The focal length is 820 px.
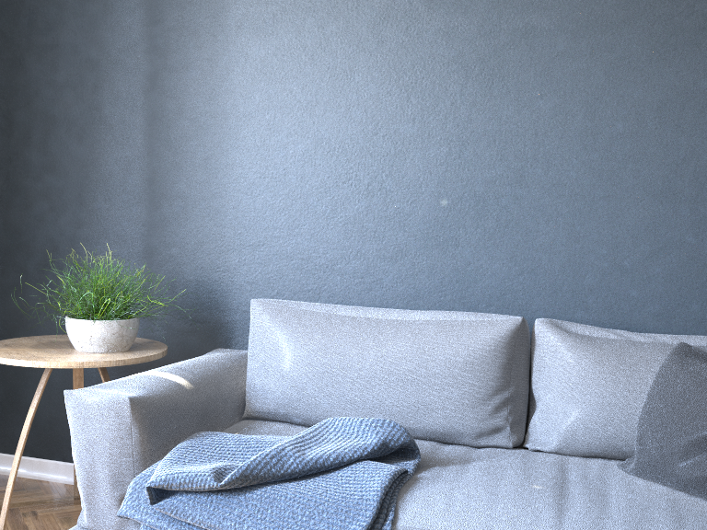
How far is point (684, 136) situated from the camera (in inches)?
99.4

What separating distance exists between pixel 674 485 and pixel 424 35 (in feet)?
5.14

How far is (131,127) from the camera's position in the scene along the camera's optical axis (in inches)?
118

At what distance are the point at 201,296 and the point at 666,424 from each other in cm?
164

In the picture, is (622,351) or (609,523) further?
(622,351)

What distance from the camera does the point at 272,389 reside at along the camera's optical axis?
2.48 metres

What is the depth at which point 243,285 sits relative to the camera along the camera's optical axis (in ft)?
9.55

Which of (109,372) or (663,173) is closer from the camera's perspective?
(663,173)

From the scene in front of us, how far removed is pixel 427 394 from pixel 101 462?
0.92 m

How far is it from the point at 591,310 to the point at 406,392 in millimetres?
685

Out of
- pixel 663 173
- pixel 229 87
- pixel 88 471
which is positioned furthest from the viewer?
pixel 229 87

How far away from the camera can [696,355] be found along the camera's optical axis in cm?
219

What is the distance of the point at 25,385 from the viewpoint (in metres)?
3.16

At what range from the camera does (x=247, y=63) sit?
113 inches

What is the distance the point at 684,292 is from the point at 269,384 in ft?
4.25

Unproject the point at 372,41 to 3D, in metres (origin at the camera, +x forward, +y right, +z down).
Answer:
(2.76, 0.06, -0.75)

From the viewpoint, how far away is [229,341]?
9.62 ft

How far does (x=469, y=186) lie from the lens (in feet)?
8.84

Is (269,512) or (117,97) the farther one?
(117,97)

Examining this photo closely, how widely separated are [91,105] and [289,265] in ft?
3.24

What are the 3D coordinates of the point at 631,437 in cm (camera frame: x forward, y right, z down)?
(220, 74, 46)

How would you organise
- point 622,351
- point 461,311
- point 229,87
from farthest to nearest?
point 229,87, point 461,311, point 622,351

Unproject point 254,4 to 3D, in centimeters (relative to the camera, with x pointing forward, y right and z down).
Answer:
(286, -35, -91)
